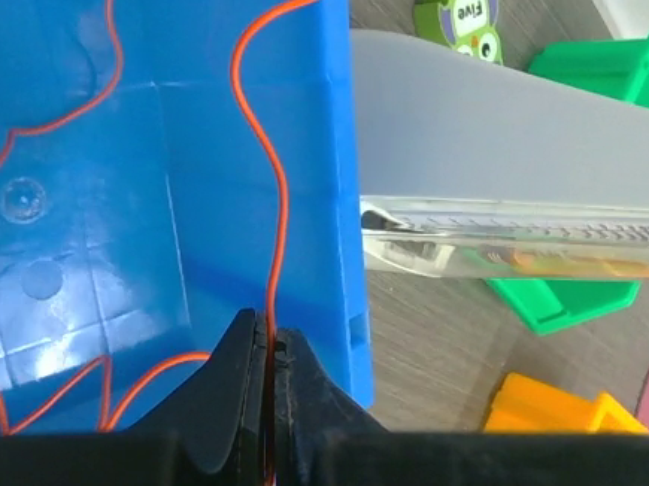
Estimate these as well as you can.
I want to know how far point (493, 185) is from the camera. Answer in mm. 236 millimeters.
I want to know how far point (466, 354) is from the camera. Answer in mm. 468 millimeters.
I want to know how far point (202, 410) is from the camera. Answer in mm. 87 millimeters.
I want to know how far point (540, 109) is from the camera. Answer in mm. 233 millimeters.
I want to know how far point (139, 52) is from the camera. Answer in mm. 262 millimeters.
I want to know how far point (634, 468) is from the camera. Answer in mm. 34 millimeters.
